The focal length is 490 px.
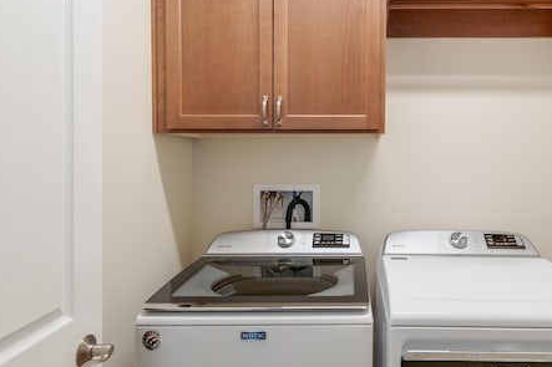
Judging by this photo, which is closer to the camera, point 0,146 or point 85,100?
point 0,146

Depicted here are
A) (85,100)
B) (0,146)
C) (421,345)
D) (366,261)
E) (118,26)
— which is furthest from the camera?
(366,261)

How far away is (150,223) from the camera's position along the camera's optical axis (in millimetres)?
1732

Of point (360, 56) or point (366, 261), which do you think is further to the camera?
point (366, 261)

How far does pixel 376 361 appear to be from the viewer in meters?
1.72

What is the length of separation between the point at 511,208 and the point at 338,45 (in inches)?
41.5

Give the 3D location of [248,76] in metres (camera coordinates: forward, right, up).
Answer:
(1.77, -0.09, 0.38)

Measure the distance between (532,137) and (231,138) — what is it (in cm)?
131

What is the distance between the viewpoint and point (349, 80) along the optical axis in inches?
68.3

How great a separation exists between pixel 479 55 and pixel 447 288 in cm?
114

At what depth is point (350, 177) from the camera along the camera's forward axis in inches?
84.1

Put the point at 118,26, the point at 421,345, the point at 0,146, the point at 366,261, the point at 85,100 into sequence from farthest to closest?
the point at 366,261 → the point at 118,26 → the point at 421,345 → the point at 85,100 → the point at 0,146

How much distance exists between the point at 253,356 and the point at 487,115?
145 centimetres

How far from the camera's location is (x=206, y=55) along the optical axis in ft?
5.83

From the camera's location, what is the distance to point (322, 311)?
135 cm

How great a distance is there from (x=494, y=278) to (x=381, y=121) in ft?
2.16

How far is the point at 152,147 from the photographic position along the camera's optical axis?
5.79 feet

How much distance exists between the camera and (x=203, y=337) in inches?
52.7

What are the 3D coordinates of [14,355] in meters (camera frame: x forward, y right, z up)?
(0.81, -0.42, -0.28)

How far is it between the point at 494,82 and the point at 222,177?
4.10ft

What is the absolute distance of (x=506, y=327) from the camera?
124 cm

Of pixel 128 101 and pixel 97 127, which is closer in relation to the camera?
pixel 97 127

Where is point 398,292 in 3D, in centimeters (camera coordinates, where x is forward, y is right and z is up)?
(140, 36, -32)
